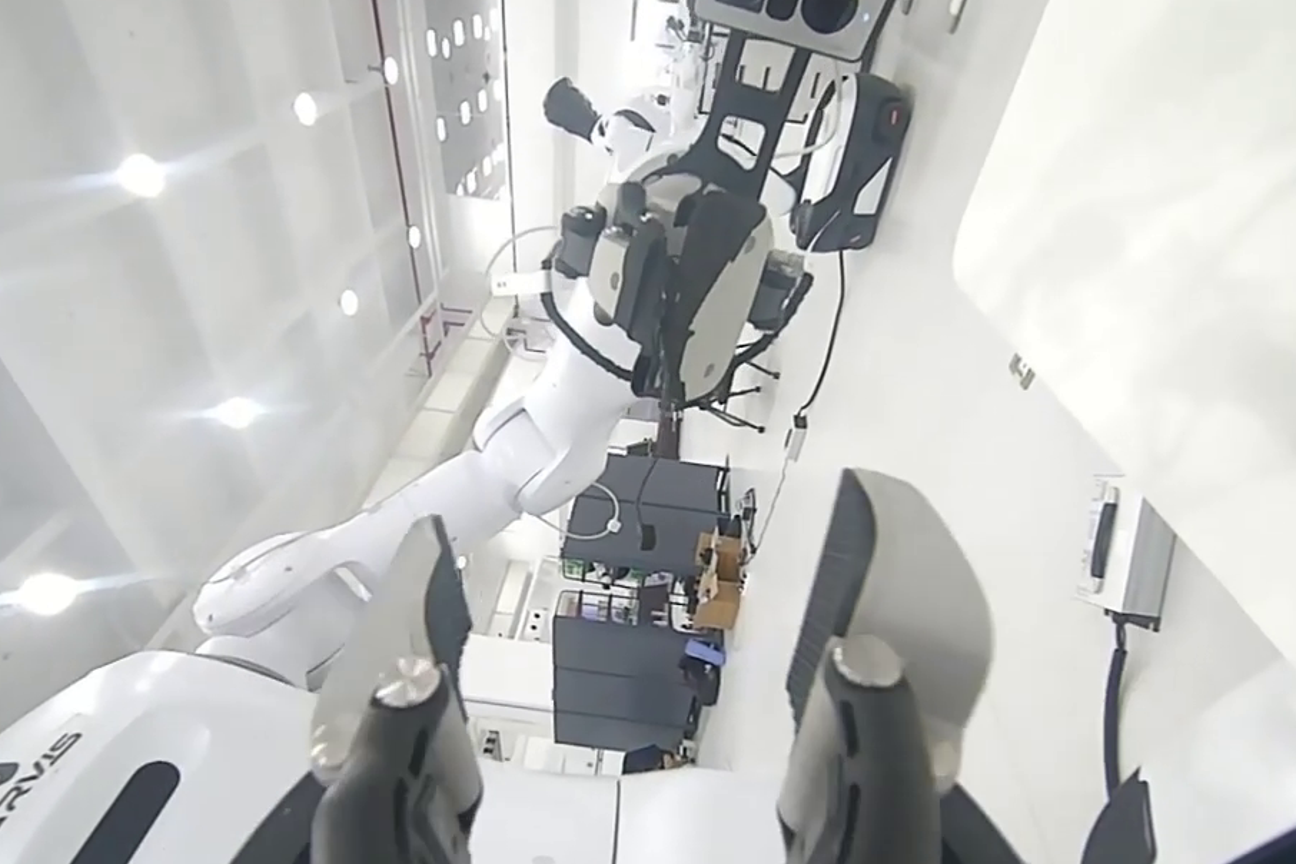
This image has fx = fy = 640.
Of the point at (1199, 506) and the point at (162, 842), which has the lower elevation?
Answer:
the point at (1199, 506)
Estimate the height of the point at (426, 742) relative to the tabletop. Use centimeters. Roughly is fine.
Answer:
30 cm
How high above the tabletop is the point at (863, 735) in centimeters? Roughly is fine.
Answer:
24 cm
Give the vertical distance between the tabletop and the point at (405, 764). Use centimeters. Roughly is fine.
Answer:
30 cm
